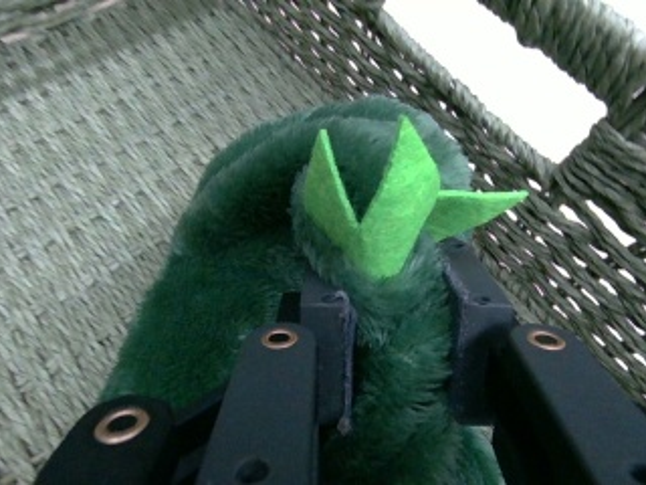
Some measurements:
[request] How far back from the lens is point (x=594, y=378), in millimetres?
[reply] Approx. 60 millimetres.
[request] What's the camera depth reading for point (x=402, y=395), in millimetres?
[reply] Approx. 78 millimetres.
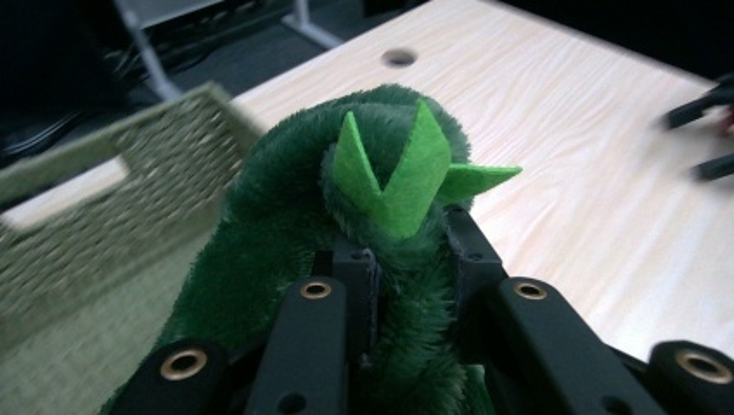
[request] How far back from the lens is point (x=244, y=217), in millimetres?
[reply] Approx. 117 millimetres.
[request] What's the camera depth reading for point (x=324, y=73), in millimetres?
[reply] Approx. 520 millimetres.
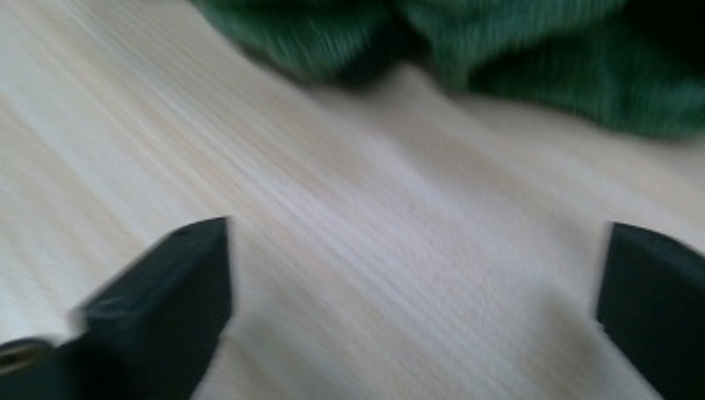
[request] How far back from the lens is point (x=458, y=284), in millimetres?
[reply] Approx. 109 millimetres.
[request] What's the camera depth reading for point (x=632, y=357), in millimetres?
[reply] Approx. 77 millimetres.
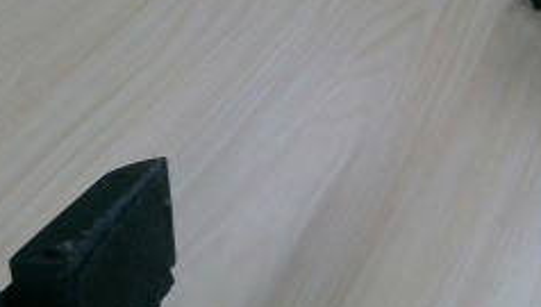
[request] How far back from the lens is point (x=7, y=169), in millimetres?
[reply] Approx. 286 millimetres.
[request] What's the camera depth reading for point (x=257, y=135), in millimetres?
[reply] Approx. 293 millimetres.
